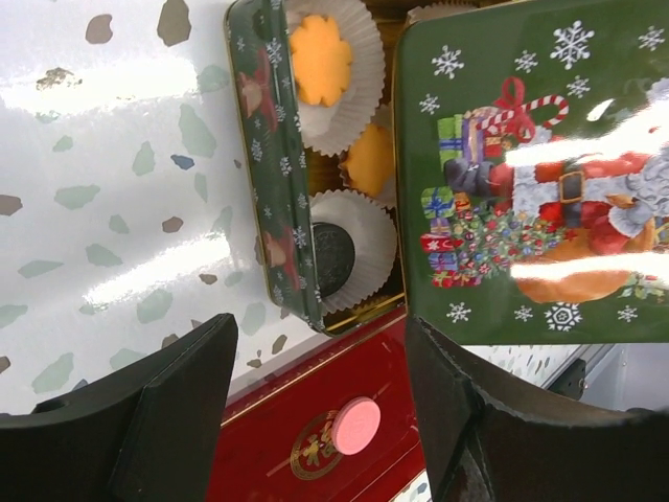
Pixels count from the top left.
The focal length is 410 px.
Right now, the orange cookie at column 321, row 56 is 14.1 cm from the gripper tips.
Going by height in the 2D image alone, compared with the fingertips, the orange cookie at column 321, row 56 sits higher.
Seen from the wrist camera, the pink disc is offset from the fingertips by 2.2 cm right.
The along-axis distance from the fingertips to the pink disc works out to 3.2 cm.
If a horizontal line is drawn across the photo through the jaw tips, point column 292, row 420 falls below it.
